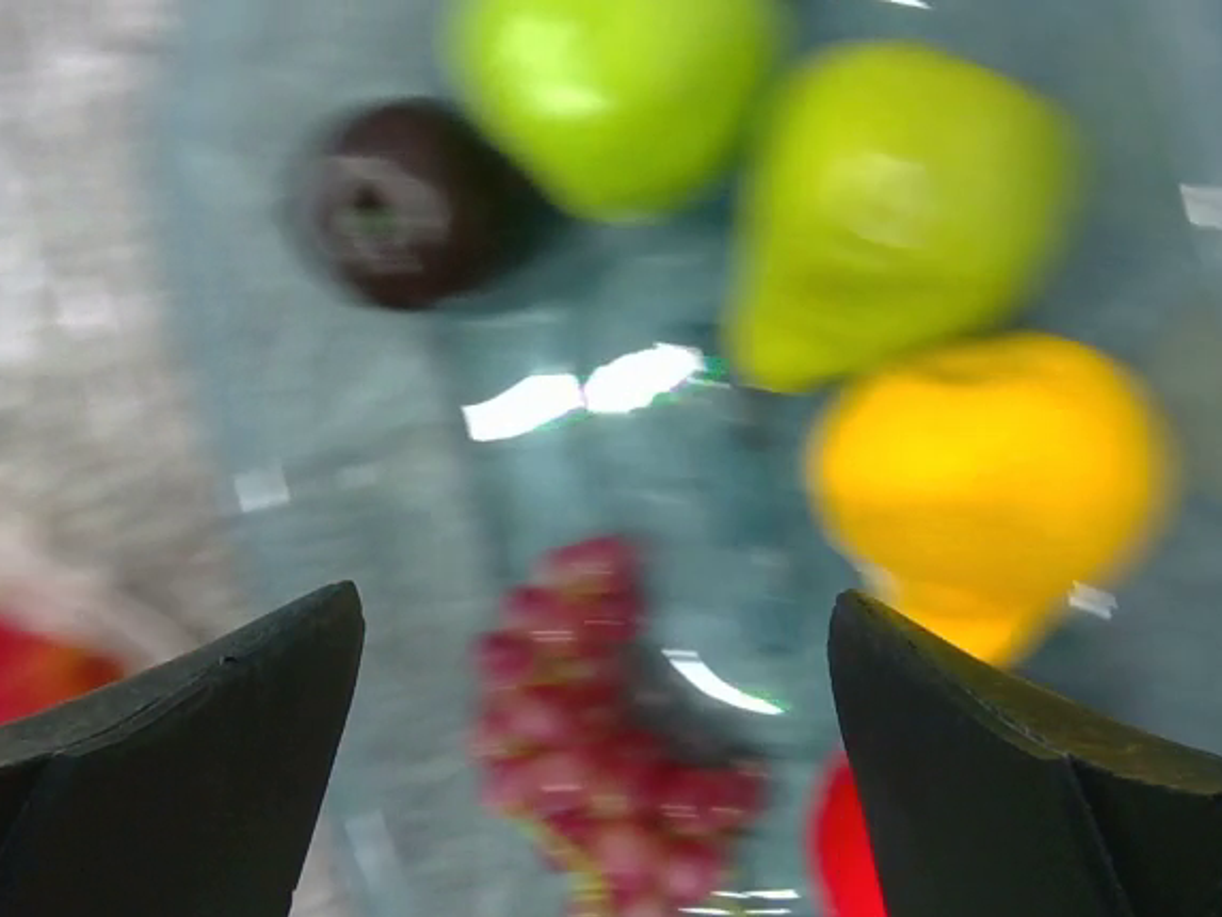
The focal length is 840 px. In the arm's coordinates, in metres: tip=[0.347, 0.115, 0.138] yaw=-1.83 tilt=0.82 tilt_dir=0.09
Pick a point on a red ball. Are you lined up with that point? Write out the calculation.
Red ball: at (841, 847)
Spot straight below the gripper: (741, 521)
Error right in the picture: about 0.039 m
Error up in the picture: about -0.072 m
Picture right, in the arm's axes = (cos(yaw), sin(yaw)) = (cos(-1.83), sin(-1.83)) = (-0.256, -0.967)
Picture up, in the arm's axes = (-sin(yaw), cos(yaw)) = (0.967, -0.256)
Move = error right * picture right + error up * picture up = 0.039 * (-0.256, -0.967) + (-0.072) * (0.967, -0.256) = (-0.080, -0.019) m
New position = tip + move = (0.347, 0.115) + (-0.080, -0.019) = (0.267, 0.096) m
Length of the move = sqrt((-0.080)^2 + (-0.019)^2) = 0.082 m
Lined up (within 0.02 m)? 0.082 >= 0.02, so no
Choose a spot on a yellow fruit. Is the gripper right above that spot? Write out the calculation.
Yellow fruit: at (988, 474)
Spot straight below the gripper: (741, 521)
Error right in the picture: about 0.068 m
Error up in the picture: about 0.021 m
Picture right, in the arm's axes = (cos(yaw), sin(yaw)) = (cos(-1.83), sin(-1.83)) = (-0.256, -0.967)
Picture up, in the arm's axes = (-sin(yaw), cos(yaw)) = (0.967, -0.256)
Move = error right * picture right + error up * picture up = 0.068 * (-0.256, -0.967) + 0.021 * (0.967, -0.256) = (0.003, -0.071) m
New position = tip + move = (0.347, 0.115) + (0.003, -0.071) = (0.350, 0.044) m
Length of the move = sqrt(0.003^2 + (-0.071)^2) = 0.071 m
Lined up (within 0.02 m)? 0.071 >= 0.02, so no
